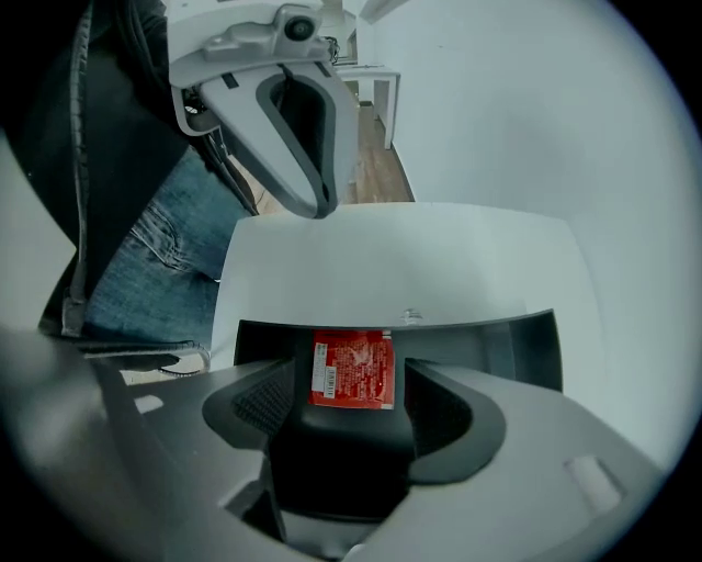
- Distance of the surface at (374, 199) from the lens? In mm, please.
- The depth is 1201 millimetres.
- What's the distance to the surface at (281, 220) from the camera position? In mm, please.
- I'd say 194 millimetres.
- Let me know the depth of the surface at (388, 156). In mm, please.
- That's 1405 millimetres.
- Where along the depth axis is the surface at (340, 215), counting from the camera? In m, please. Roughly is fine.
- Looks like 0.19 metres.
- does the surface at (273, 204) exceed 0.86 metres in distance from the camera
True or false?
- true
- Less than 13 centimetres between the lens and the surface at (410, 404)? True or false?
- true
